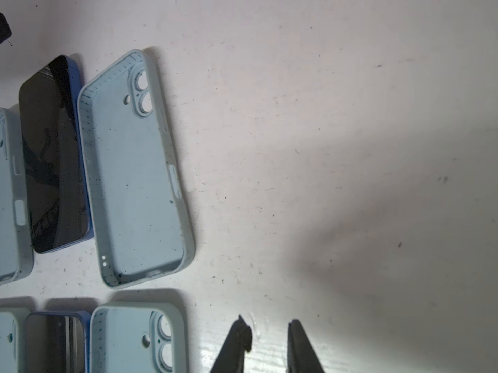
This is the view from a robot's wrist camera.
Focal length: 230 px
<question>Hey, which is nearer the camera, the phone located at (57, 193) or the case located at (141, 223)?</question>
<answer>Should be the case.</answer>
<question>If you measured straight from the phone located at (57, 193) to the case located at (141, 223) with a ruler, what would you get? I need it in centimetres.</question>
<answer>That's roughly 8.9 cm.</answer>
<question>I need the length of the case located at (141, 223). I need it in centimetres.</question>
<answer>15.8 cm end to end.</answer>
